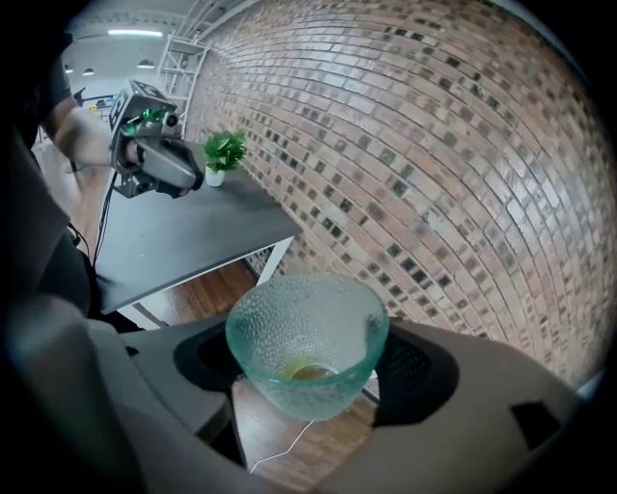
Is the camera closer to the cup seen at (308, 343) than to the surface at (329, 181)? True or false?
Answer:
True
